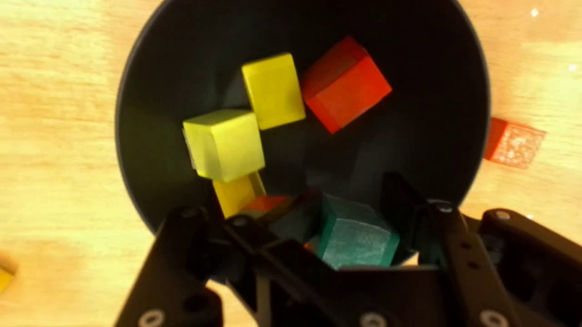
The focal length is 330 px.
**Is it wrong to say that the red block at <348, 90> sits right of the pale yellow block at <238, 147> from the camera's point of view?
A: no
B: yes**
A

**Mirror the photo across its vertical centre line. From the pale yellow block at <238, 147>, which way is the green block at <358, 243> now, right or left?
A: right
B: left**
B

